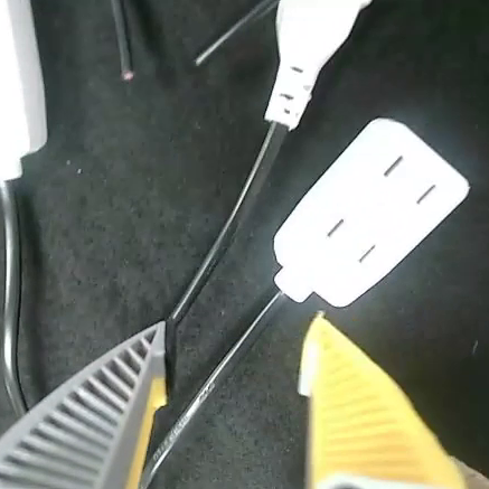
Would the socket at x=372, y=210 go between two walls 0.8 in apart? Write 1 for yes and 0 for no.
0
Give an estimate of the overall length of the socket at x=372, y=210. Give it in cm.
5.7 cm
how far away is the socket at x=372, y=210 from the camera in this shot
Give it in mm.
140 mm
